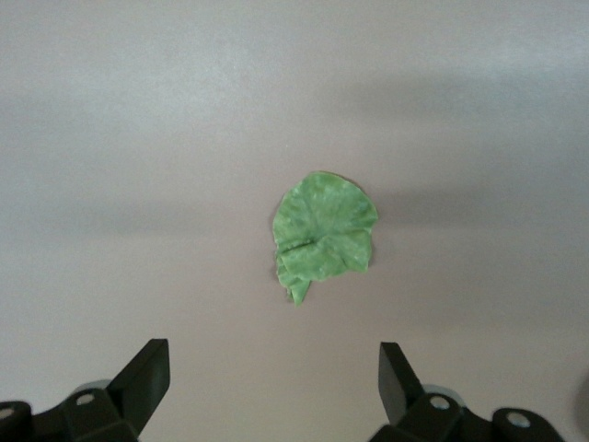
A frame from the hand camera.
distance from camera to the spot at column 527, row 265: 37 cm
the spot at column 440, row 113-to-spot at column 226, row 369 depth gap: 12 cm
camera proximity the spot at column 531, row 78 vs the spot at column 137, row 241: the spot at column 531, row 78
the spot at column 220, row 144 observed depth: 34 cm
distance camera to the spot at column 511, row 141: 32 cm
